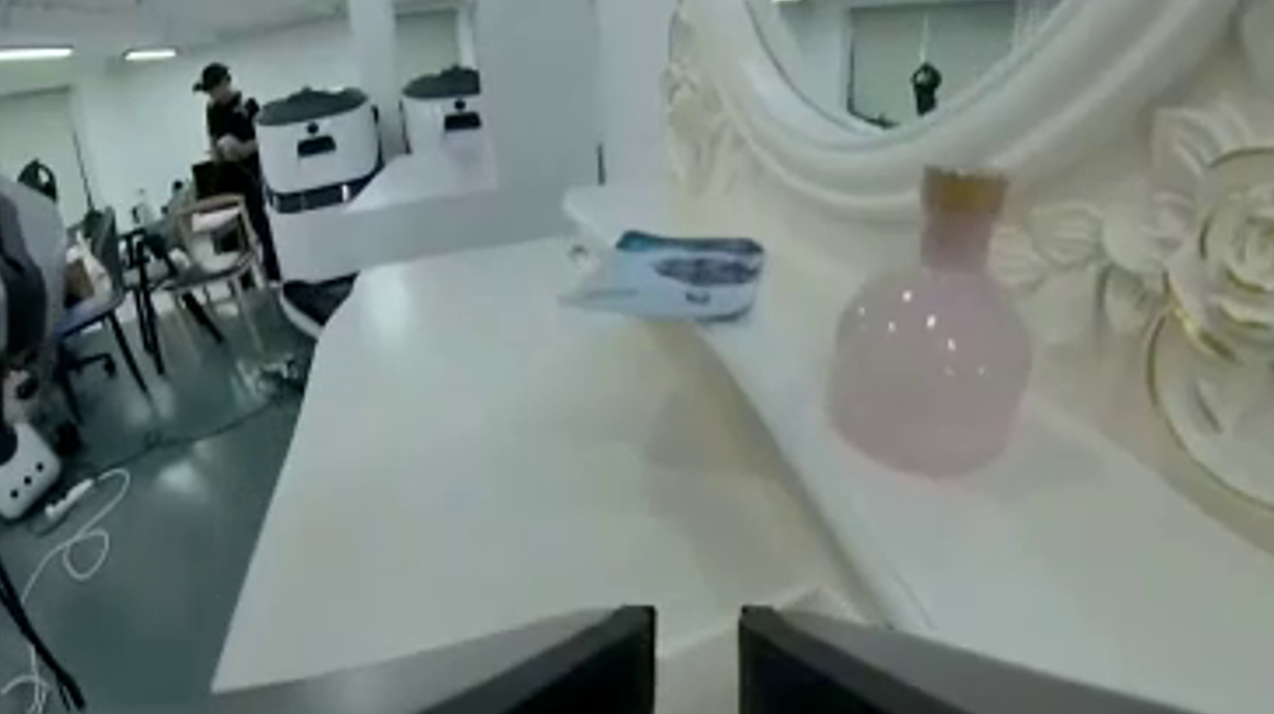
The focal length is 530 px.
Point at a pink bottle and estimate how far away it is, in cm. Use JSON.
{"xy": [932, 351], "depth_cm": 17.6}
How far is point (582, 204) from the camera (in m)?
0.562
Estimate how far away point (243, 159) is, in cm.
212.4
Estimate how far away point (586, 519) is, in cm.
28.9
